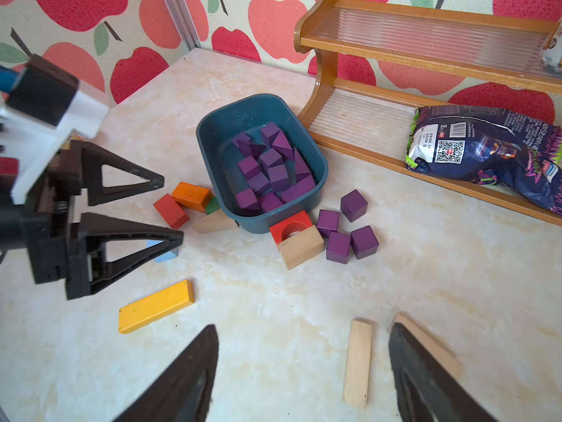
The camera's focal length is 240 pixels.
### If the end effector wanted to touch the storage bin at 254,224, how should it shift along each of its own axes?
Left 0.064 meters, down 0.077 meters, forward 0.210 meters.

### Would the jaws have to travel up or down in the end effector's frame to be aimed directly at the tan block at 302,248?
Down.

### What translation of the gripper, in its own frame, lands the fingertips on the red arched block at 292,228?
Left 0.016 meters, down 0.099 meters, forward 0.236 meters.

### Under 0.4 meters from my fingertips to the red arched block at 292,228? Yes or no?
Yes.

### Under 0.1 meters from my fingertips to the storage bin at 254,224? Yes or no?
No.

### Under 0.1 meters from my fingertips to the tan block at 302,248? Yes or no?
No.

